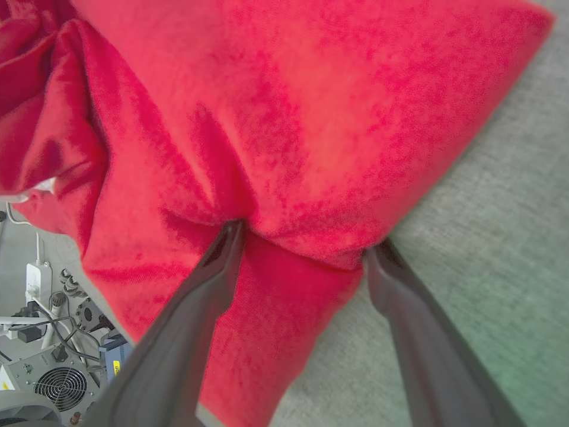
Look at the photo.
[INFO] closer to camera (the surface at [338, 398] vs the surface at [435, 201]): The surface at [435, 201]
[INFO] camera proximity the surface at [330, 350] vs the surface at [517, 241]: The surface at [517, 241]
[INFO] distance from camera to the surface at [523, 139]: 62 millimetres
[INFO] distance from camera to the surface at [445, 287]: 75 millimetres
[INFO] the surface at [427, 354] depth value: 61 millimetres
